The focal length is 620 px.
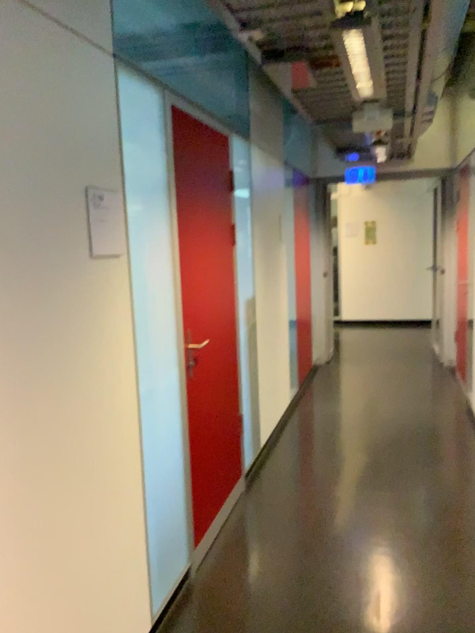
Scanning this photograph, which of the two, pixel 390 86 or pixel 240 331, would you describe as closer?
pixel 390 86

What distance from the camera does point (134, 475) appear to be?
2.20 meters

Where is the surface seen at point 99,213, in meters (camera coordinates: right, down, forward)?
(-0.44, -0.33, 1.97)

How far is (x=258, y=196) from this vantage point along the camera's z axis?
4.15 meters

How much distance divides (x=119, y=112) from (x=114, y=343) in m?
0.78

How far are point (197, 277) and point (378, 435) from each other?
240cm

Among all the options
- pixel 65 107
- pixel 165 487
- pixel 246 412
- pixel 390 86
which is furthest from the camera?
pixel 246 412

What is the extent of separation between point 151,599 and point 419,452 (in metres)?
2.48

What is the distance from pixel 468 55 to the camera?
457 centimetres

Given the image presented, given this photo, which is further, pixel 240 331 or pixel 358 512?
pixel 240 331

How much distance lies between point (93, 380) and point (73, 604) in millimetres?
656

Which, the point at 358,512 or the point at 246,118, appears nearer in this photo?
the point at 358,512

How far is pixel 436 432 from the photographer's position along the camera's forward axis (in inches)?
184

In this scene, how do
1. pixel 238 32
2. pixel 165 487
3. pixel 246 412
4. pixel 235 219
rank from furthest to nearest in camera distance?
pixel 246 412 → pixel 235 219 → pixel 165 487 → pixel 238 32

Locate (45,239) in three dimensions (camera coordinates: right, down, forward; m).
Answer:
(-0.51, -0.21, 1.65)

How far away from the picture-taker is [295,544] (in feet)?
10.0

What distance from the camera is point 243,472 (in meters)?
3.83

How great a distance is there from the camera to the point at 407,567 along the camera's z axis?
2808 mm

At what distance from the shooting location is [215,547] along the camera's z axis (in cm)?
306

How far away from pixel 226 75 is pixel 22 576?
315 cm

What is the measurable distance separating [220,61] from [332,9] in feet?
5.83

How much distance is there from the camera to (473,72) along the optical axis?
4.55 meters

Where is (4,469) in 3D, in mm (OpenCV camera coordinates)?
(-558, 368, 1473)
